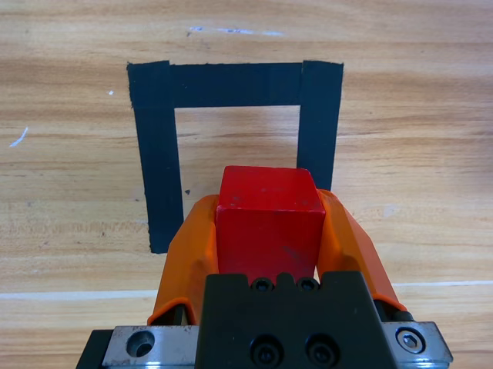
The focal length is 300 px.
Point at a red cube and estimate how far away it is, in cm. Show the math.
Position in the image: (271, 213)
Opposite edges: (217, 223), (322, 227)
Size in pixels = √((322 − 217)² + (227 − 223)²) = 105 px
Actual size ≈ 4.1 cm
Distance = focal length × actual size / size in pixels = 300 × 4.1 / 105 = 11.7 cm
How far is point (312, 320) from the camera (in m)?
0.068
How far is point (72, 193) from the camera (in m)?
0.163
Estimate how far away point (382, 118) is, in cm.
15.4
